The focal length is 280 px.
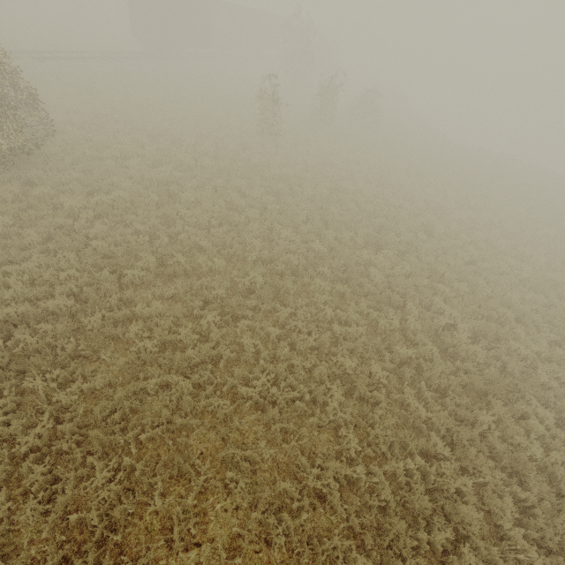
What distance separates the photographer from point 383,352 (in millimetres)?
8117

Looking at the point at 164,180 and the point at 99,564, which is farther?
the point at 164,180

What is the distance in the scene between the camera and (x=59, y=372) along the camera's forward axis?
5.97m

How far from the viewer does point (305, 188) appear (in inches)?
558

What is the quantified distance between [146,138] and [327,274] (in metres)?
12.1

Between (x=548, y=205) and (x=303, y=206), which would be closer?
(x=303, y=206)

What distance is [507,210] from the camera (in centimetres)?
1844

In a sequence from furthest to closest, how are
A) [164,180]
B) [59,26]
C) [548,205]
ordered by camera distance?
[59,26] → [548,205] → [164,180]

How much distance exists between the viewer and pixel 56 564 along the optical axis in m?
4.27

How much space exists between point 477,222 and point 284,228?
11658 millimetres

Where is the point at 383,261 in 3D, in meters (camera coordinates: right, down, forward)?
(3.98, -0.82, 11.11)

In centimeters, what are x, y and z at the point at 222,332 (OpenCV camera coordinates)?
(-160, 134, 759)

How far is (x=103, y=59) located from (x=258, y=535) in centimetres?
3209

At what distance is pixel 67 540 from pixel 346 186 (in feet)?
53.2

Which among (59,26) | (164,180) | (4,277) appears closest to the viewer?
(4,277)

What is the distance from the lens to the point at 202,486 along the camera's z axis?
534cm

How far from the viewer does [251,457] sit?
5723mm

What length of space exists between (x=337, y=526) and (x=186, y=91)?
28004 millimetres

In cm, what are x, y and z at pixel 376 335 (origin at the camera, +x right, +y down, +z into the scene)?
(296, 165, 890)

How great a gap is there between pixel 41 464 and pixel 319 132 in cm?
2299

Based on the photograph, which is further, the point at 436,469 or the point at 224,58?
the point at 224,58

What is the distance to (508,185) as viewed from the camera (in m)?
21.5
